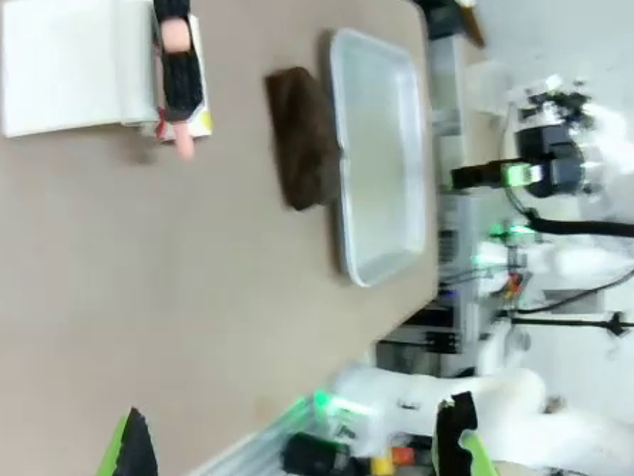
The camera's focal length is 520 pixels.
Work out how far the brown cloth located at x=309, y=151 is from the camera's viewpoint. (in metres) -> The depth is 0.571 m.
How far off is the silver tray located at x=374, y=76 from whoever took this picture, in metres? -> Roughly 0.771 m.
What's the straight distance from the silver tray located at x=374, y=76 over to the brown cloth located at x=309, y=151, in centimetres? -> ~29.1 cm
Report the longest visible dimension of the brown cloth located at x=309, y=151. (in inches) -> About 6.2 in, I think.
